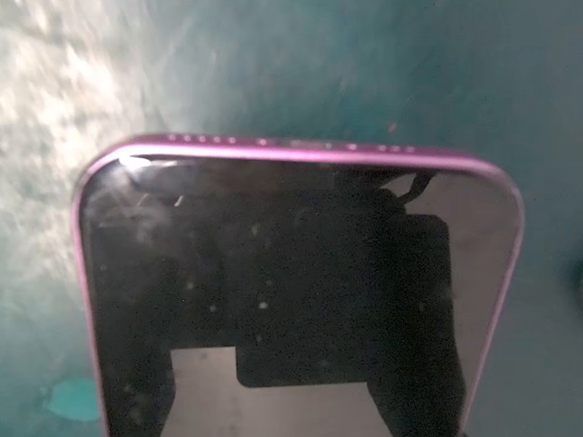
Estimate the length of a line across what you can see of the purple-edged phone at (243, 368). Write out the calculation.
Actual size: about 7.6 cm
Endpoints: (95, 368), (481, 368)
Apparent size = 481 - 95 = 386 px
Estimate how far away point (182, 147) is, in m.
0.067
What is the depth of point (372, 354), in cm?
7.9
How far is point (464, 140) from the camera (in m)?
0.117
